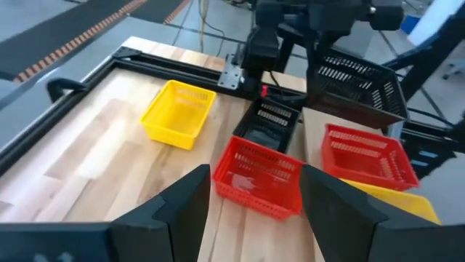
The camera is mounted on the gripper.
In the left-right direction, how far is the red basket near <257, 173> from the fingers (metres)? A rough figure will do.

0.04 to the right

